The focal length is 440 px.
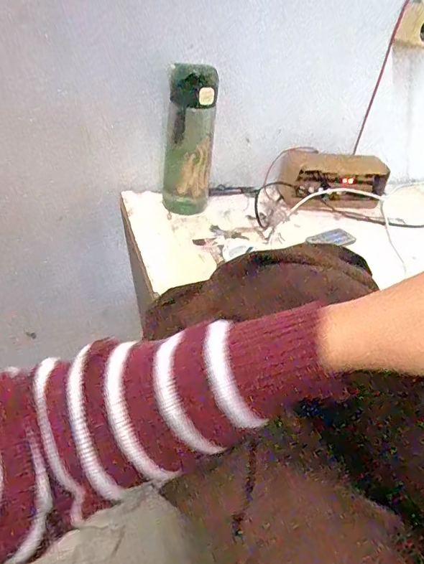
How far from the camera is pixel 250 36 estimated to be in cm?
58.4

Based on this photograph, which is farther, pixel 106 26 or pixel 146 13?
pixel 146 13

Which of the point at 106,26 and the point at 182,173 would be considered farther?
the point at 182,173

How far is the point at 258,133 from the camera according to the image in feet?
2.523

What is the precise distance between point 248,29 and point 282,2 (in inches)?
2.77

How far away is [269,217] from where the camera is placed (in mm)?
729

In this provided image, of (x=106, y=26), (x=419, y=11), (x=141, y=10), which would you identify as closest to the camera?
(x=106, y=26)

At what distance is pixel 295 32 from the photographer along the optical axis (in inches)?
25.22

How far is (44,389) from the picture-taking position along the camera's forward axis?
0.259 metres

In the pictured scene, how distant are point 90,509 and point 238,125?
0.620 metres

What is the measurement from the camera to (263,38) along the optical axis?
60.7 cm

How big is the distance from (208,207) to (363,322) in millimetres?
539

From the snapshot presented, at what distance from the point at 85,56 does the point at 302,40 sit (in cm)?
43.4

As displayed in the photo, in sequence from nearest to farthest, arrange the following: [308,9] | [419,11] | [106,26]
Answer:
1. [106,26]
2. [308,9]
3. [419,11]

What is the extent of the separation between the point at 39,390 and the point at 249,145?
2.063ft

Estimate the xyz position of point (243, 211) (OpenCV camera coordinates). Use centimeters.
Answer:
(5.4, -12.0, 73.9)

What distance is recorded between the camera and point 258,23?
22.84 inches

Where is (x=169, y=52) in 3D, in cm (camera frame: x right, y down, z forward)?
(-4.9, -26.6, 50.5)

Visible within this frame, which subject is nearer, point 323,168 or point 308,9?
point 308,9

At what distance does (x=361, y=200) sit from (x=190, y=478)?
2.096 feet

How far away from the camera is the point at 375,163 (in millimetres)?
776

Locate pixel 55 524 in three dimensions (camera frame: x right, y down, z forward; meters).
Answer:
(-0.100, 0.155, 0.279)

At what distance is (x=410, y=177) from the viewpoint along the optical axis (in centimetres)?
92.8
